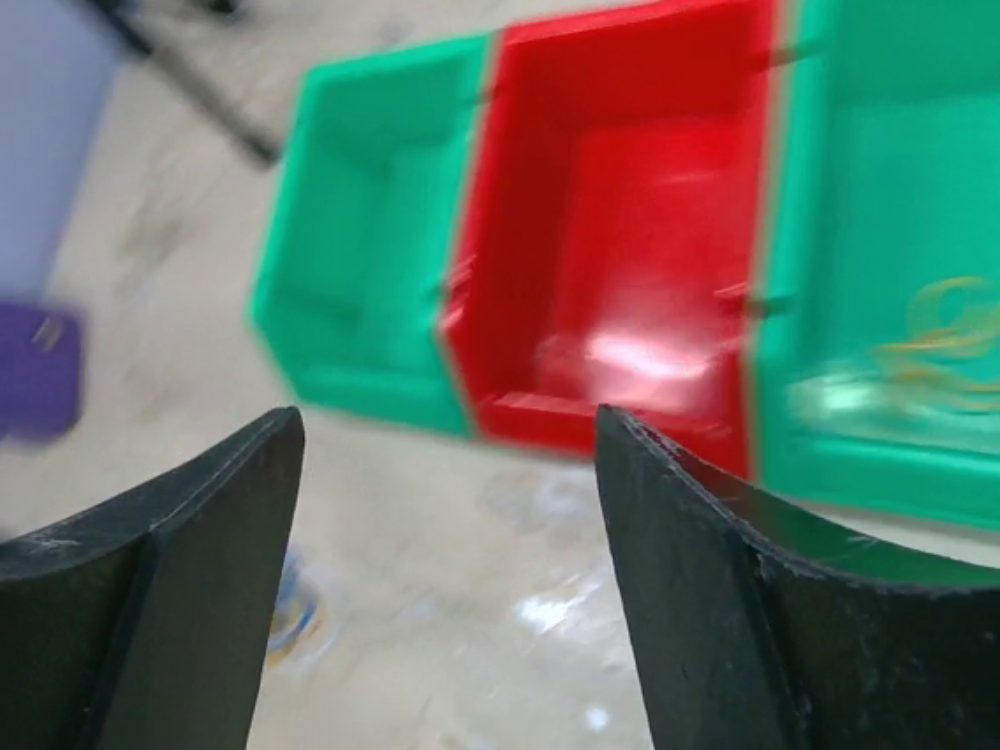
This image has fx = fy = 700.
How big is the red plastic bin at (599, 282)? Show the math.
Actual size ~ 17.9 cm
Edge pixels: (591, 451), (621, 7)
Size in the image = sqrt((621 - 591)**2 + (451 - 7)**2) = 445 px
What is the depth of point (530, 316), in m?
0.329
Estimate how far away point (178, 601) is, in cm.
8.2
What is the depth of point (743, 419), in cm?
23.5
